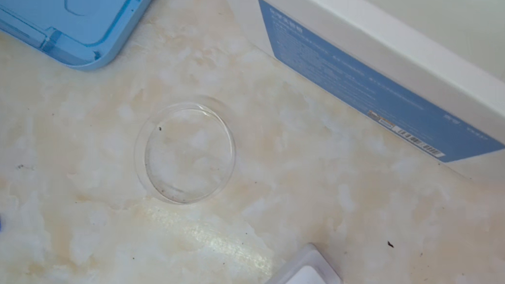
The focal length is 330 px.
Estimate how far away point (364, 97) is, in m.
0.259
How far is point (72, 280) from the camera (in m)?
0.302
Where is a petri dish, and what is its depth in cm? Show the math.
Pixel: (183, 154)
Endpoints: (176, 103), (193, 202)
Apparent size = √((193 − 176)² + (202 − 103)²) = 100 px
True size ≈ 9.3 cm
Distance = focal length × true size ÷ apparent size = 330 × 9.3 ÷ 100 = 30.7 cm
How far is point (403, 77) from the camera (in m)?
0.190
